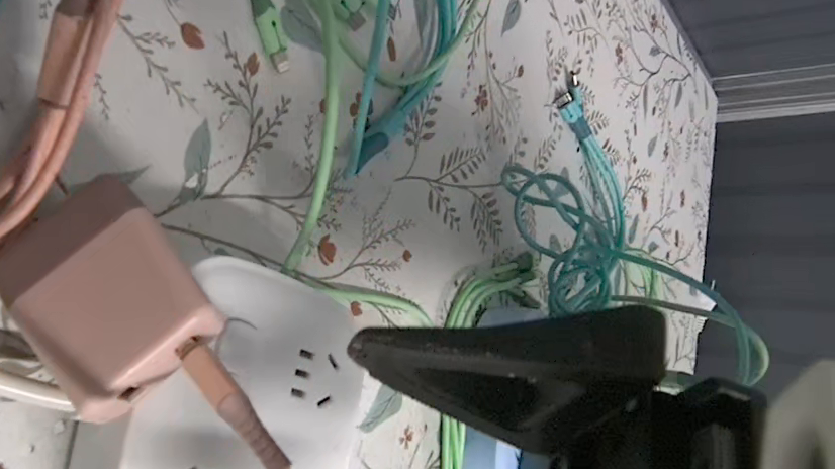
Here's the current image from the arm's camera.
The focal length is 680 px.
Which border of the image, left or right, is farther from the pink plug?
right
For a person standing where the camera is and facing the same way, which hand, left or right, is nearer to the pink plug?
left
